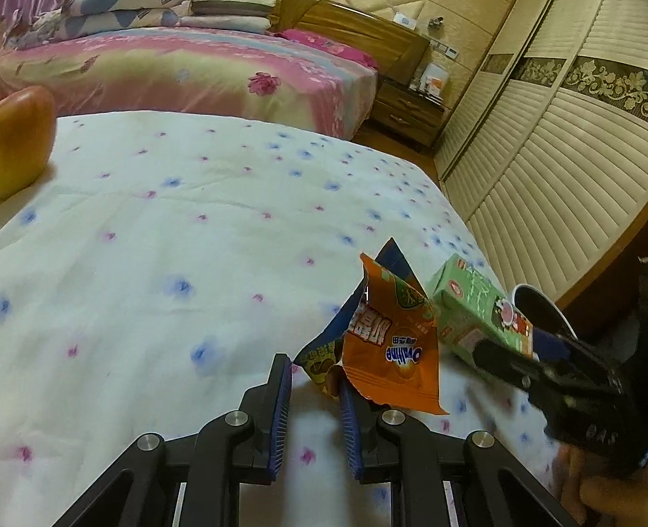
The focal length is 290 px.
- So how much further back is the spot at pixel (x=291, y=116) than the spot at pixel (x=65, y=240), then?
- The difference in camera distance, the spot at pixel (x=291, y=116) minus the spot at pixel (x=65, y=240), is 0.400 m.
- How far is the spot at pixel (x=134, y=367) to the spot at pixel (x=65, y=240)?
- A straight line from the spot at pixel (x=134, y=367) to the spot at pixel (x=65, y=240) would be 0.092 m long.
- What distance separates the spot at pixel (x=331, y=296) from the camera?
- Seen from the camera, the spot at pixel (x=331, y=296) lies at a depth of 0.161 m.
- Camera-wise, the spot at pixel (x=145, y=252) or the spot at pixel (x=553, y=222), which is closer?
- Of the two, the spot at pixel (x=145, y=252) and the spot at pixel (x=553, y=222), the one nearest the camera is the spot at pixel (x=145, y=252).
- How far from the spot at pixel (x=331, y=296) is the spot at pixel (x=291, y=116)?
- Straight-line distance, the spot at pixel (x=291, y=116) to the spot at pixel (x=331, y=296): 0.472 m.
- What distance separates the spot at pixel (x=151, y=290) from the camera?
- The camera sees the spot at pixel (x=151, y=290) at a depth of 0.123 m.
- is the camera less than 0.054 m away from the spot at pixel (x=134, y=367)
Return a boolean.
- False
